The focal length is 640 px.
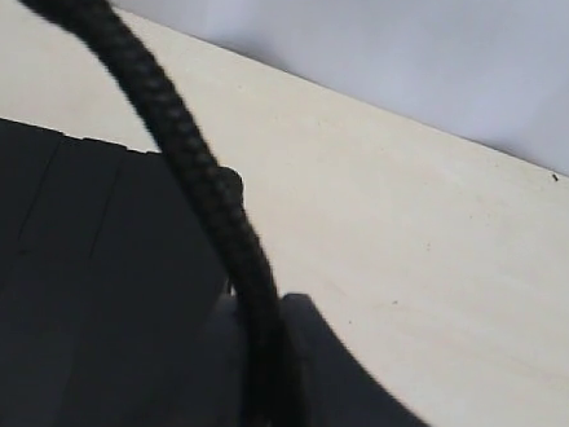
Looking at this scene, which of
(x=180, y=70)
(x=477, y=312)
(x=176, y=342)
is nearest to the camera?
(x=176, y=342)

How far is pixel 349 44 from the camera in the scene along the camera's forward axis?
0.495m

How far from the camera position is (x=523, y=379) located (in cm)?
42.5

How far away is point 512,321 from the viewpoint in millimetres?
446

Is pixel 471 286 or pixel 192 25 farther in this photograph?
pixel 192 25

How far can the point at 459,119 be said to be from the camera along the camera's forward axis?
0.522 m

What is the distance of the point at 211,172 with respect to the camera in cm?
9.5

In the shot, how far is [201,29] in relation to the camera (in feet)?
1.731

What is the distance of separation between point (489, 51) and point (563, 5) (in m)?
0.056

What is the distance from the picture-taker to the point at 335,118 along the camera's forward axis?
51.2cm

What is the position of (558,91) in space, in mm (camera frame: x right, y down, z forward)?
(197, -89, 475)

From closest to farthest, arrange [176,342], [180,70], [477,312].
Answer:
[176,342]
[477,312]
[180,70]

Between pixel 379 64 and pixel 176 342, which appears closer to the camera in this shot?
pixel 176 342

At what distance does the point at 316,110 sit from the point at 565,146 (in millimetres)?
196

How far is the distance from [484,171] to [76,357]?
1.140ft

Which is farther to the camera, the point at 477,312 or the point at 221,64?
the point at 221,64

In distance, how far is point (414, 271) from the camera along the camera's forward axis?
0.451 meters

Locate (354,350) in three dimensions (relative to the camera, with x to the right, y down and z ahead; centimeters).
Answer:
(4.4, 8.6, 40.9)

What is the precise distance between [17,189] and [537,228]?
369mm

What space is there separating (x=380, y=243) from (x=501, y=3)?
179mm

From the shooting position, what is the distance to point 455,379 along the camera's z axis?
1.360 ft

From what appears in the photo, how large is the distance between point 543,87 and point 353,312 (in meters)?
0.218

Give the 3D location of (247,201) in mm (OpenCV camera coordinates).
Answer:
(-26, -9, 451)
